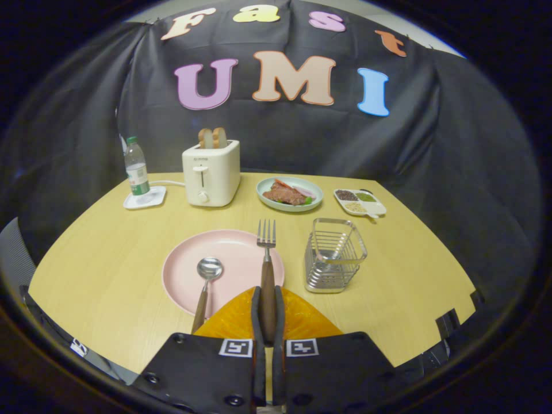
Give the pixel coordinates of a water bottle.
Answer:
(135, 167)

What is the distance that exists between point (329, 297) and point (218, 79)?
0.927 meters

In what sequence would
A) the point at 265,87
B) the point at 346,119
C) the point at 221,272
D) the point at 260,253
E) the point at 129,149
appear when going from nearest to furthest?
the point at 221,272, the point at 260,253, the point at 129,149, the point at 265,87, the point at 346,119

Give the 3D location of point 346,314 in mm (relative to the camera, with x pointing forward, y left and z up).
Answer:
(236, -113, -191)

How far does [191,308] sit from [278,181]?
1.611ft

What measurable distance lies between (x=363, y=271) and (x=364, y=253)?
0.130 meters

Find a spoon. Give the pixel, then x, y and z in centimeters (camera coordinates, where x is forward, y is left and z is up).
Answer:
(205, 285), at (24.7, 10.6, -13.5)

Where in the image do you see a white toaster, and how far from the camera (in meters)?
(211, 171), 0.425 meters

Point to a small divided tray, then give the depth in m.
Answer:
(359, 202), 0.579 m

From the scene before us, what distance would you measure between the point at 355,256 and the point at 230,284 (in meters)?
0.206

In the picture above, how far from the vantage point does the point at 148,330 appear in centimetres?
16.4

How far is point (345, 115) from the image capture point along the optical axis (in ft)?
2.361

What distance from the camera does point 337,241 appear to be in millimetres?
330

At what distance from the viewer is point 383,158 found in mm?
813

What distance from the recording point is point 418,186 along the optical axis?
83.0 centimetres

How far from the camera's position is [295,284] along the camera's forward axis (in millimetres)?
293

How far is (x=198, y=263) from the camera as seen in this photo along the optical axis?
29.1 cm

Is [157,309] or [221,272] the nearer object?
[157,309]

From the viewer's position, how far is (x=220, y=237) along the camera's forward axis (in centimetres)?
35.6

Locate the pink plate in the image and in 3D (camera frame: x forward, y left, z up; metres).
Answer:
[232,253], at (0.333, 0.082, -0.098)

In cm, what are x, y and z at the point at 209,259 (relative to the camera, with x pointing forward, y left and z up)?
(30.5, 11.7, -10.4)

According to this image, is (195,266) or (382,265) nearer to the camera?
(195,266)

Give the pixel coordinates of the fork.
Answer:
[267, 269]
